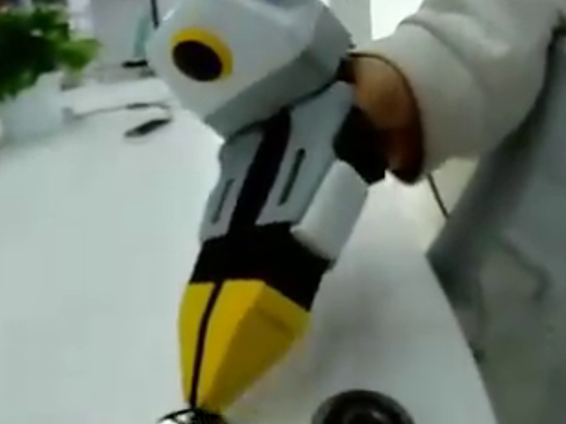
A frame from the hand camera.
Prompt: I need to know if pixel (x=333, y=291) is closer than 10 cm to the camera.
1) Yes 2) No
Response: 2)

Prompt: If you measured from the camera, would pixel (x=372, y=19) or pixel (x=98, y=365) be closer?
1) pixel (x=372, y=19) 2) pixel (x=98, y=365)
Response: 2)

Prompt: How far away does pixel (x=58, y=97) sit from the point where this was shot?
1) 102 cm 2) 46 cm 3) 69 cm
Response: 3)

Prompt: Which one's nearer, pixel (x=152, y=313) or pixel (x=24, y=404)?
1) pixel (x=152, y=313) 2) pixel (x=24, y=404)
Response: 2)

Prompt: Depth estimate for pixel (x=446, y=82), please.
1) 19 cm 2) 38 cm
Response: 1)

